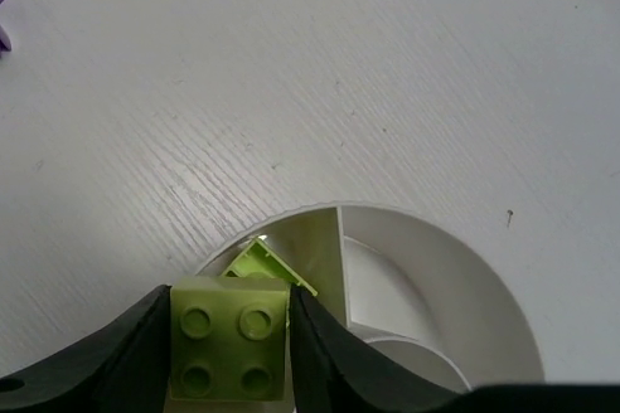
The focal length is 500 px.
Input: Any idea how wide the square lime four-stud brick at 228,320 is? Roughly is fine.
Output: Probably around 3 cm.
Input: What is the true 3D distance from the round white divided dish at 396,278 to the square lime four-stud brick at 228,320? Roughly is fine.
Output: About 15 cm, straight-line.
Input: quick check: the round white divided dish at 396,278 or the square lime four-stud brick at 228,320 closer to cam?
Output: Going with the square lime four-stud brick.
